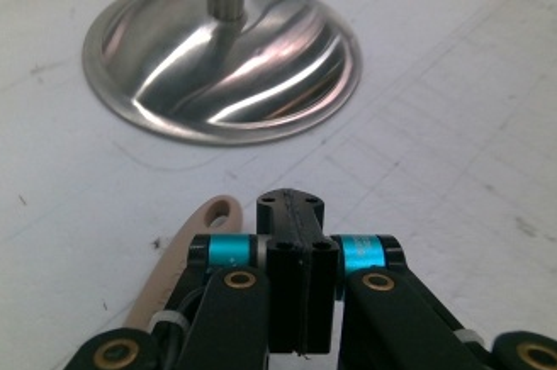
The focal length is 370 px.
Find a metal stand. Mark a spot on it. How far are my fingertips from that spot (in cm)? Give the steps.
Where the fingertips would meet: at (283, 228), depth ≈ 11.4 cm
Metal stand: at (221, 58), depth ≈ 18.3 cm
Ahead = object depth - fingertip depth = 18.3 - 11.4 = 6.9 cm
Right of the fingertips ≈ -2.5 cm
Down from the fingertips ≈ -8.0 cm
Total distance = sqrt(ahead^2 + right^2 + down^2) = sqrt(6.9^2 + (-2.5)^2 + (-8.0)^2) = 10.9 cm
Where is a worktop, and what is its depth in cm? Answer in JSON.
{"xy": [19, 128], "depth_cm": 16.3}
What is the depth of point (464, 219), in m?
0.150
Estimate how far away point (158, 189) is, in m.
0.150
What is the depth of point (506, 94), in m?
0.198
